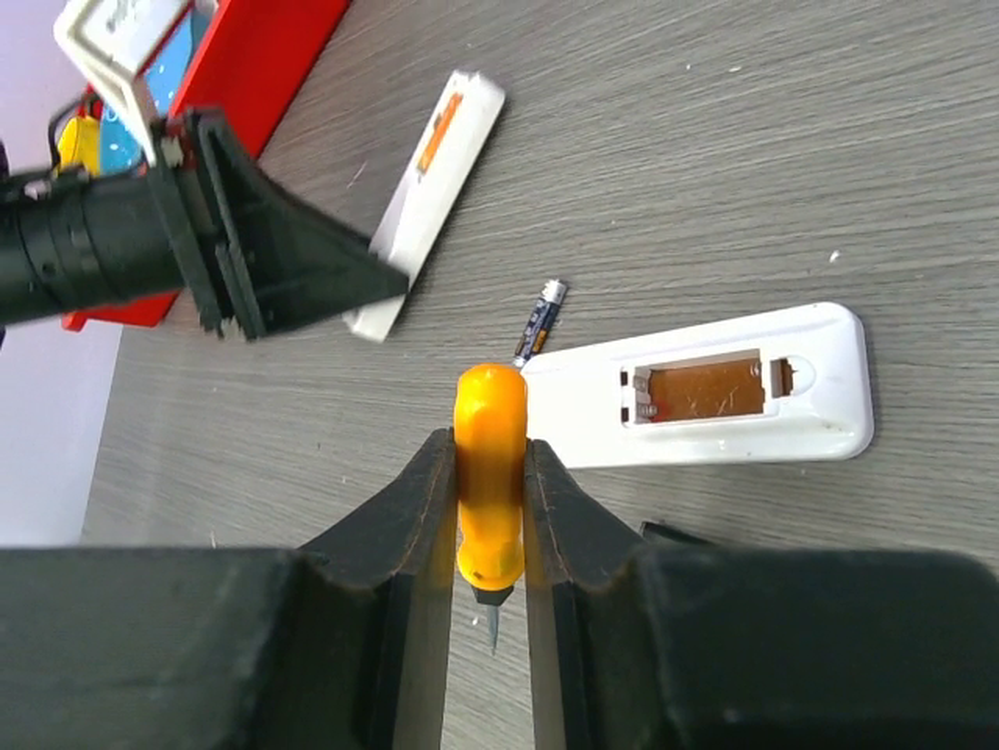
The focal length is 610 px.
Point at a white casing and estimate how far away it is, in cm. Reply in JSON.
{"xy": [823, 422], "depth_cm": 18.2}
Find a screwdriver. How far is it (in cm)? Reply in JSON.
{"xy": [490, 405], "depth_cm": 12.2}
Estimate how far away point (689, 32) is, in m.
0.257
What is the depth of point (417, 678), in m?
0.065
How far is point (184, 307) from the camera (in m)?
0.568
